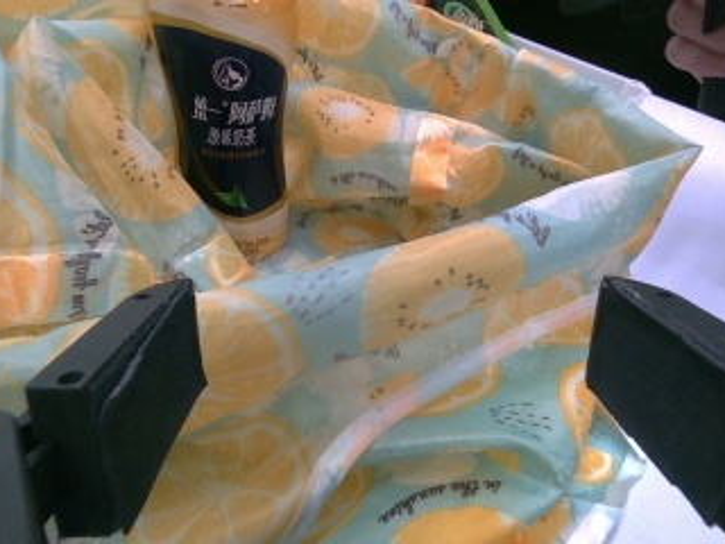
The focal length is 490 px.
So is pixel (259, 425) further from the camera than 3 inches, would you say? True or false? true
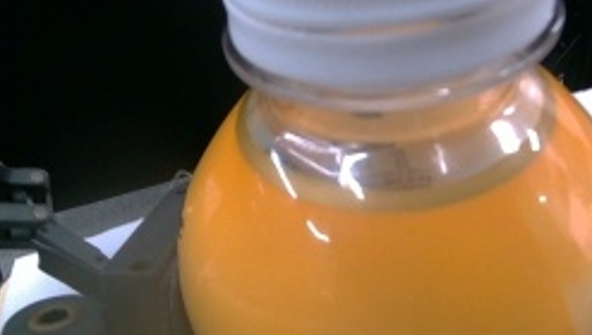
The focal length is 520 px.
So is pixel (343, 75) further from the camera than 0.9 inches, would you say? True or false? true
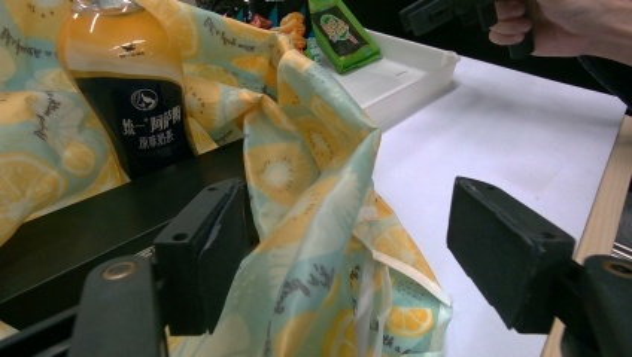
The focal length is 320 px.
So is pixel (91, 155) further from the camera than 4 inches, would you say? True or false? true
